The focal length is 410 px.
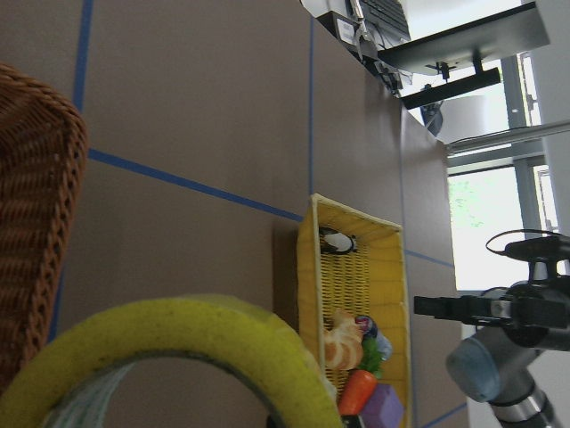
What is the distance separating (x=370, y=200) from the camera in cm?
87.9

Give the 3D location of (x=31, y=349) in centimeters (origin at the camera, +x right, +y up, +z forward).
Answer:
(-17.4, -9.1, 28.2)

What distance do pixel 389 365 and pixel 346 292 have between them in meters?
0.162

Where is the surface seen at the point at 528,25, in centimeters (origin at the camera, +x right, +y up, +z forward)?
(50.8, 39.7, 85.7)

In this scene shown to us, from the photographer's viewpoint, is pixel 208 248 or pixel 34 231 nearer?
pixel 34 231

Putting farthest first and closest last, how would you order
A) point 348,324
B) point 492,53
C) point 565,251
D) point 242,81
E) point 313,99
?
point 492,53, point 313,99, point 348,324, point 242,81, point 565,251

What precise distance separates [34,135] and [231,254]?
26.9 centimetres

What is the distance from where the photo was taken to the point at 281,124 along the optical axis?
65.6 cm

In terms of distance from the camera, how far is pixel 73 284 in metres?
0.371

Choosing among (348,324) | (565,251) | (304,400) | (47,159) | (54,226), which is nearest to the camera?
(304,400)

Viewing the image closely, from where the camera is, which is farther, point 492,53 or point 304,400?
point 492,53

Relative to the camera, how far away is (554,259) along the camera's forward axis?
478 millimetres

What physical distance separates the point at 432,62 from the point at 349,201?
0.484 m

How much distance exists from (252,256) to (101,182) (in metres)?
0.228

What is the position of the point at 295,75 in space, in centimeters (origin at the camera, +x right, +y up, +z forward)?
(1.7, 23.9, 70.3)

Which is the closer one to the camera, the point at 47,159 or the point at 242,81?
the point at 47,159

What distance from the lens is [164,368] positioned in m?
0.435

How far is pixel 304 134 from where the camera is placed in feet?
2.311

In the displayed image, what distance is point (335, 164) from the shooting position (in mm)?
779

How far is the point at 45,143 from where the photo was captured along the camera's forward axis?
32.7 centimetres

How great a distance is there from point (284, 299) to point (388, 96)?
64.8 centimetres

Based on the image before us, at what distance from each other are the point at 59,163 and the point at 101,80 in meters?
0.137

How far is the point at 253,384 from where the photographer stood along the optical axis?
10.1cm
